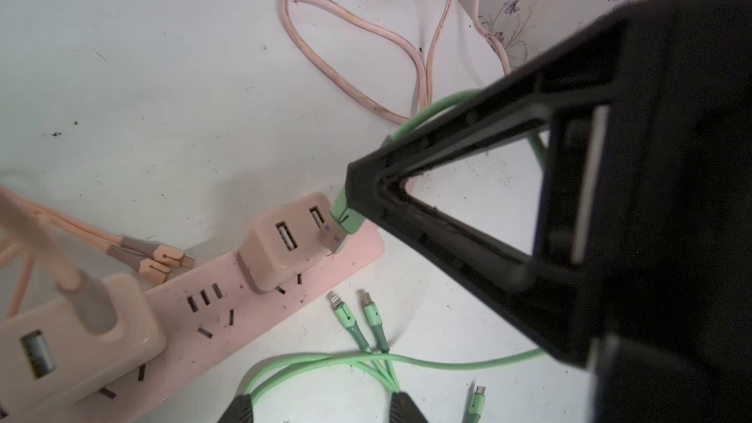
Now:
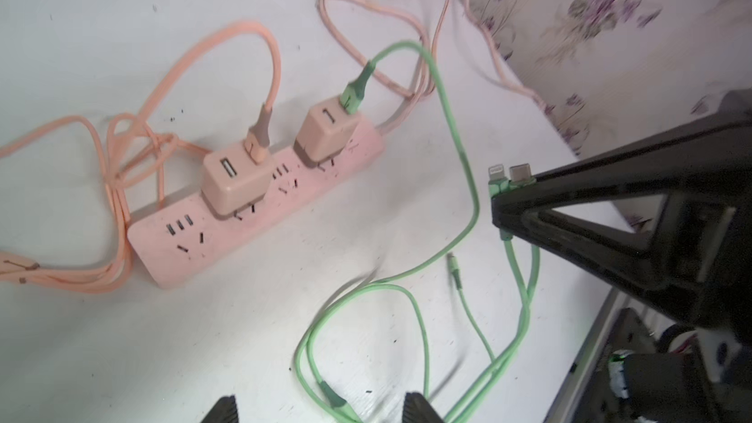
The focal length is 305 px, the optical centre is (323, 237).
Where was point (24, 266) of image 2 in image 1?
out of view
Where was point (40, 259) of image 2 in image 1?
out of view
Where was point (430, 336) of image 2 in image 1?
out of view
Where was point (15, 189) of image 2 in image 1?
out of view
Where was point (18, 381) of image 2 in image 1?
out of view
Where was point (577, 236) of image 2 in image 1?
moved
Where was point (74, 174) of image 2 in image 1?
out of view
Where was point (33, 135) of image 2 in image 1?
out of view
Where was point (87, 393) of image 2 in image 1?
out of view
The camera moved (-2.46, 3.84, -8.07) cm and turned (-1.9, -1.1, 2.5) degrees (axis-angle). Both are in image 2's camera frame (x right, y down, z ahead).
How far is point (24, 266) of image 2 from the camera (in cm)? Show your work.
Match in image 1: out of view, so can't triangulate
Estimated depth: about 18.7 cm
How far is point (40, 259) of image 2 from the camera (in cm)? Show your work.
Match in image 1: out of view, so can't triangulate
Estimated depth: about 19.3 cm
